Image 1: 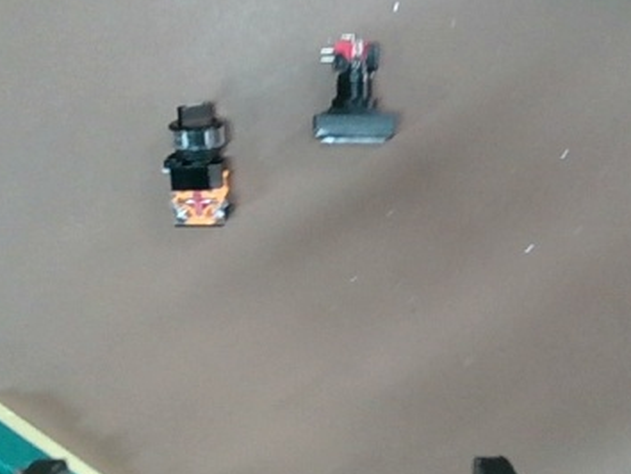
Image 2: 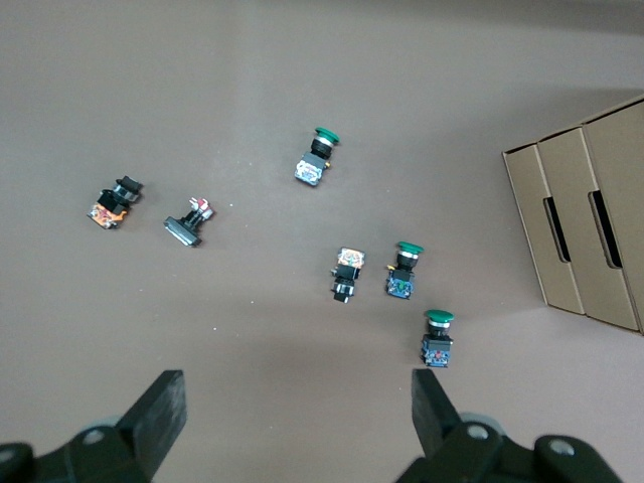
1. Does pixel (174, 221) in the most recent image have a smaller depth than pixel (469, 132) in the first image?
no
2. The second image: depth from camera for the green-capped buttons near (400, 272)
55.4 centimeters
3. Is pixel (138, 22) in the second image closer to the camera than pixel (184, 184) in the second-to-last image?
no
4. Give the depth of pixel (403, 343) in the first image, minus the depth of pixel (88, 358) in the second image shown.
-7.5 centimeters
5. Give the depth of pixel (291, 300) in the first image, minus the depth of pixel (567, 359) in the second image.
-9.9 centimeters
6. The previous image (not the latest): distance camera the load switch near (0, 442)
49.8 centimeters
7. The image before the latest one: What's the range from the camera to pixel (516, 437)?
51.5 centimeters
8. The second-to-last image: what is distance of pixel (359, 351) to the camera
49.9 centimeters
